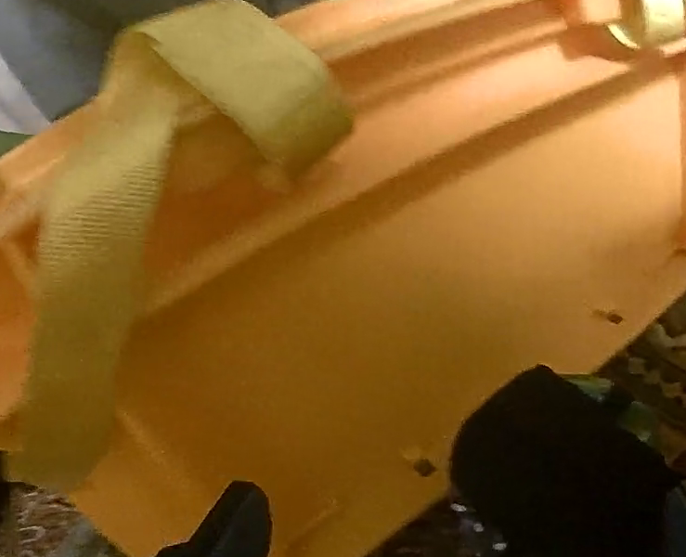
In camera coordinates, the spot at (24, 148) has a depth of 24 centimetres.
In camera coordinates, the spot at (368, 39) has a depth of 11 centimetres.
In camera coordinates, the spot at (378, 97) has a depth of 12 centimetres.
